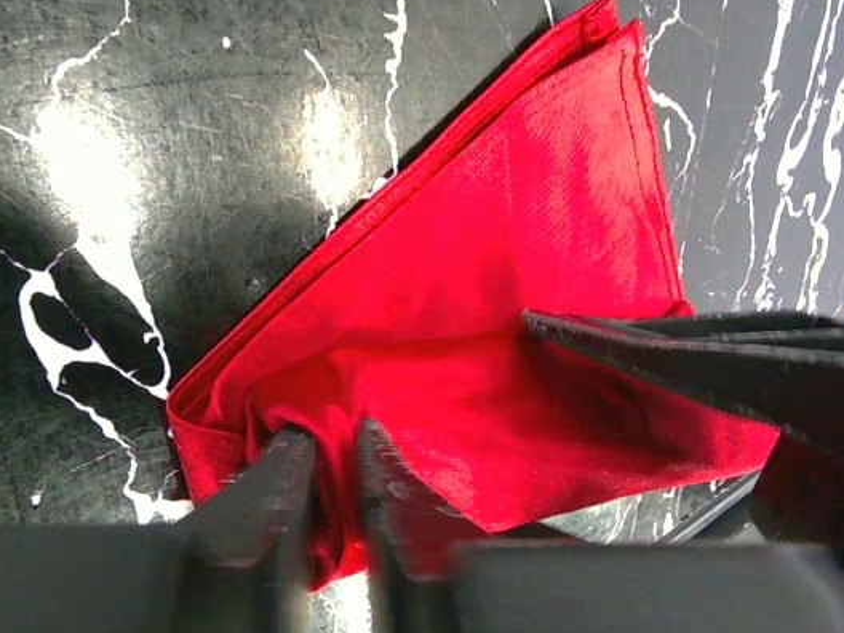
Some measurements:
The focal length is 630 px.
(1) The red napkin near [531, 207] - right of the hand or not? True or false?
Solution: True
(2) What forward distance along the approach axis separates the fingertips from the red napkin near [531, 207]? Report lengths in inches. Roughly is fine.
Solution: Approximately 3 in
